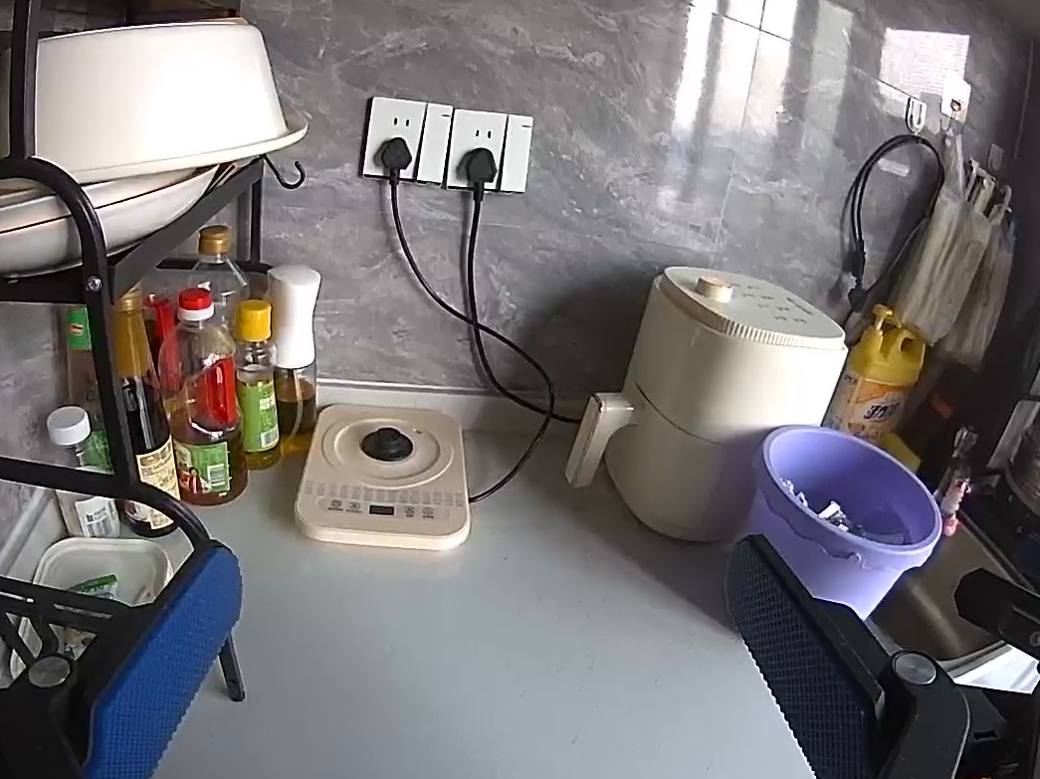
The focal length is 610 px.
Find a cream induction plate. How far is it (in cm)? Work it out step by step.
Pixel: (386, 478)
Edges: (303, 470), (467, 482)
Size in pixels = sqrt((467 - 303)^2 + (482 - 470)^2) = 164 px
Physical size ≈ 17.0 cm
Distance from the camera = focal length * physical size / size in pixels = 610 * 17.0 / 164 = 63.2 cm
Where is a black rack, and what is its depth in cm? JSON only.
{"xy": [13, 293], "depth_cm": 24.2}
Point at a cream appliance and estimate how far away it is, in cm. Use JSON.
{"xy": [720, 403], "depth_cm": 54.7}
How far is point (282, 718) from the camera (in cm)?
38.0
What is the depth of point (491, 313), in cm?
72.2
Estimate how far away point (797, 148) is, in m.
0.67
